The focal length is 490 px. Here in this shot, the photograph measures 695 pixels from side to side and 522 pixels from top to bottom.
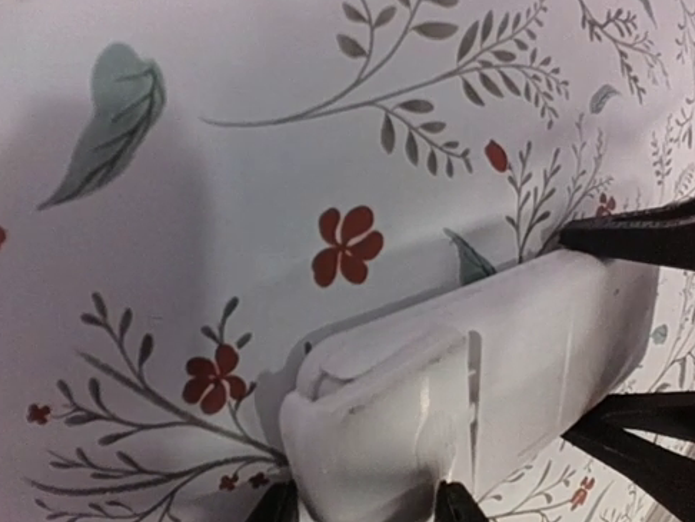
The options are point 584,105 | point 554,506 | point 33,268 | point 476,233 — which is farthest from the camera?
point 554,506

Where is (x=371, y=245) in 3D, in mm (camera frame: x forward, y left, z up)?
(98, -5, 3)

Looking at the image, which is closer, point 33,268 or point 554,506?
point 33,268

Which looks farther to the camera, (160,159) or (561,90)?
(561,90)

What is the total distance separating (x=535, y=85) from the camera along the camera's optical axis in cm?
12.1

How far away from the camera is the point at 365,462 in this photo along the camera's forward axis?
8.0cm

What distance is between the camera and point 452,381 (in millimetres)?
87

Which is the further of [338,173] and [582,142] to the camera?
[582,142]

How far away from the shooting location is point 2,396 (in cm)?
6.4

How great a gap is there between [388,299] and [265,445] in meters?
0.04

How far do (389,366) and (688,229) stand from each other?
7.6 centimetres

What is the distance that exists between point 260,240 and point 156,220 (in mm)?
19

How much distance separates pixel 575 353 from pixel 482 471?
3.9cm

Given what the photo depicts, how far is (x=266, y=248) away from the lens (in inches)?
3.40

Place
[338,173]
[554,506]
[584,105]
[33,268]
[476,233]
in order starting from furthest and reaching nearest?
[554,506] > [584,105] > [476,233] > [338,173] > [33,268]

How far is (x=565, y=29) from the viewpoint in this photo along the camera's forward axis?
12.6cm

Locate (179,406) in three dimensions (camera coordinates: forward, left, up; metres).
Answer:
(0.081, 0.030, -0.026)

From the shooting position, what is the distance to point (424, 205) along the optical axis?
10.5 cm

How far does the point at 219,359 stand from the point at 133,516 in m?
0.04

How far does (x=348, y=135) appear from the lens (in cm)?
9.2

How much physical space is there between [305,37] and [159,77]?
0.093ft

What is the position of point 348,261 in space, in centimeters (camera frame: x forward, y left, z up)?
(9.6, 0.0, 0.0)

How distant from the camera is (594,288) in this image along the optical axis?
114mm
